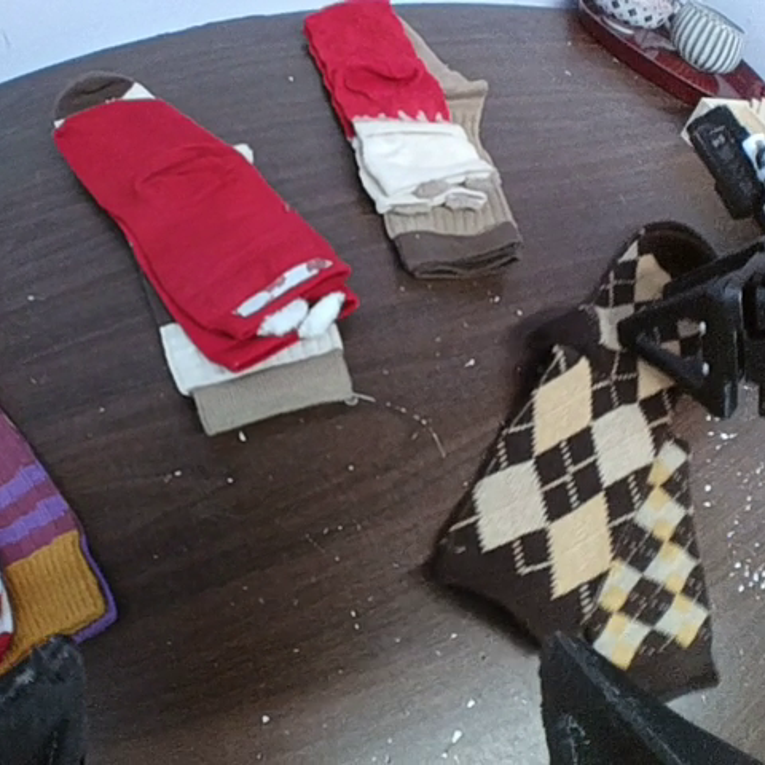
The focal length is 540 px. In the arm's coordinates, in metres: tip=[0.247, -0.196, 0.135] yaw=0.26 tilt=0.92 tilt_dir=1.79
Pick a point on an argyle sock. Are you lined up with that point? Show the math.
Argyle sock: at (577, 502)
Spot straight below the gripper: (300, 665)
Gap right in the image ≈ 0.131 m
Gap up in the image ≈ 0.066 m
Image right, in the arm's axes = (cos(yaw), sin(yaw)) = (cos(0.26), sin(0.26)) = (0.966, 0.257)
Image up, in the arm's axes = (-sin(yaw), cos(yaw)) = (-0.257, 0.966)
Move = gap right × image right + gap up × image up = 0.131 × (0.966, 0.257) + 0.066 × (-0.257, 0.966) = (0.110, 0.097) m
Goal = tip + move = (0.247, -0.196) + (0.110, 0.097) = (0.357, -0.099) m
Distance to move = √(0.110² + 0.097²) = 0.147 m
Lined up (within 0.02 m)? 0.147 ≥ 0.02, so no
